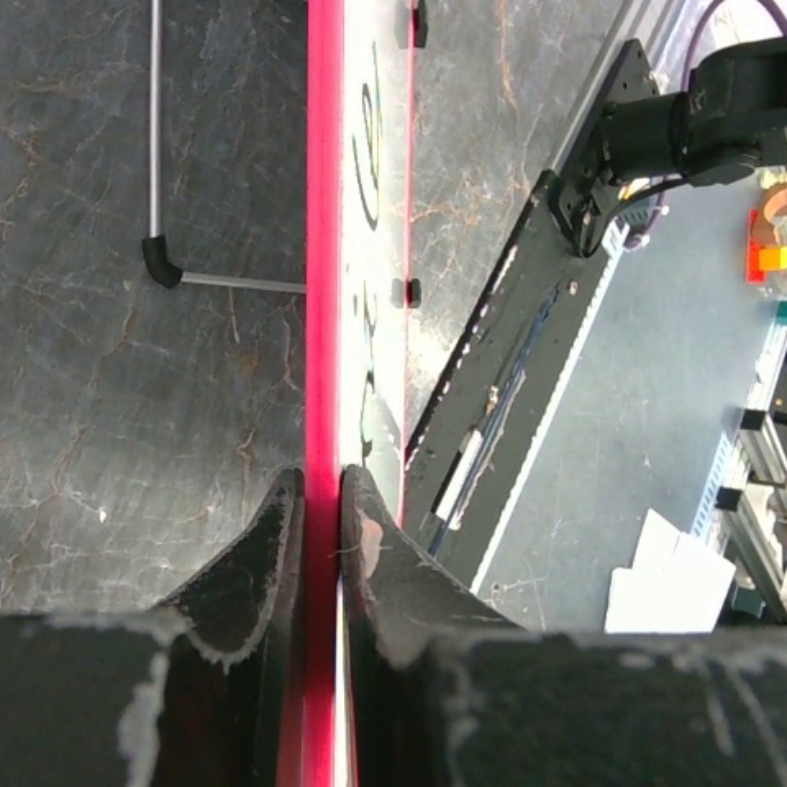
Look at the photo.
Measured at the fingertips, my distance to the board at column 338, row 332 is 4.2 cm.
